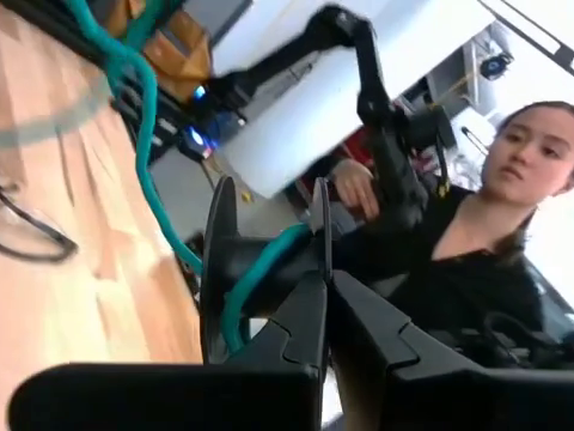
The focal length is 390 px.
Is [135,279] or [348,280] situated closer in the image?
[348,280]

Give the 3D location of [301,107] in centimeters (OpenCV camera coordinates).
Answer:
(13.3, -97.6, 350.8)

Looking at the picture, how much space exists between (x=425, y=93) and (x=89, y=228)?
561.4 centimetres

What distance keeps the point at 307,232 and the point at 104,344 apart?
0.288 meters

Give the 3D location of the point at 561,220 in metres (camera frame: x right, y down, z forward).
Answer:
(2.800, 0.057, 3.939)

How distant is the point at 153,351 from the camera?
375 millimetres

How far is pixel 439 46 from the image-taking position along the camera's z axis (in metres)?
3.440

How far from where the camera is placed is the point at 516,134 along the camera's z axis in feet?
2.313

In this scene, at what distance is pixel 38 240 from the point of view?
1.131 feet

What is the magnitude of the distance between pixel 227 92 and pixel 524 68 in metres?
4.932

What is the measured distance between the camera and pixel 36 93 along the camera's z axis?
1.594 feet

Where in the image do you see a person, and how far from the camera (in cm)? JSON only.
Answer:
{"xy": [496, 216], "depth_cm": 72.4}

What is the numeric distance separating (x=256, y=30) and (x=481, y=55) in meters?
3.357

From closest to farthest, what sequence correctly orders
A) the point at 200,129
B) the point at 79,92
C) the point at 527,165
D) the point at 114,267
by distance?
the point at 114,267, the point at 79,92, the point at 527,165, the point at 200,129

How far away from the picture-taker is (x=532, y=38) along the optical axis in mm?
2594

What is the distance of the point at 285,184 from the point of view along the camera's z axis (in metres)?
3.795

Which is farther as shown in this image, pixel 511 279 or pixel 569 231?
pixel 569 231

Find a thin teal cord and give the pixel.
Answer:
(145, 133)

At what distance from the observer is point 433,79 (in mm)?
5191
